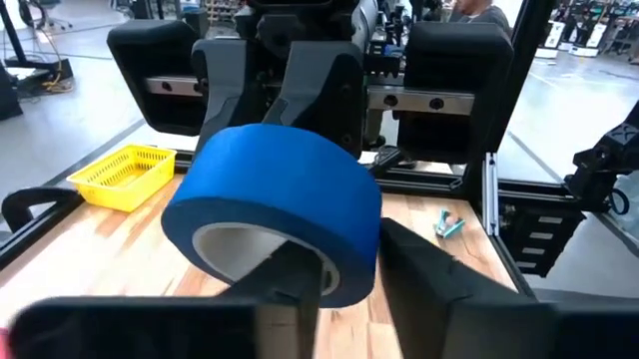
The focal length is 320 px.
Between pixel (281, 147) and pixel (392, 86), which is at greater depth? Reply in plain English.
Pixel (392, 86) is further away.
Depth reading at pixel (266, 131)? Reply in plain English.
That's 8 centimeters.
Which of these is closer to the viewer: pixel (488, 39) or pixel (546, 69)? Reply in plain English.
Pixel (488, 39) is closer.
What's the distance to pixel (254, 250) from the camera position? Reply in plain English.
I'd say 11 centimeters.
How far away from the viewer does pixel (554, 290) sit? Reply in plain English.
152 centimeters, roughly.
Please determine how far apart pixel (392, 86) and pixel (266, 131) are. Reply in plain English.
8 centimeters or so.
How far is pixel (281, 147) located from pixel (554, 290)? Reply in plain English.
It comes to 189 centimeters.
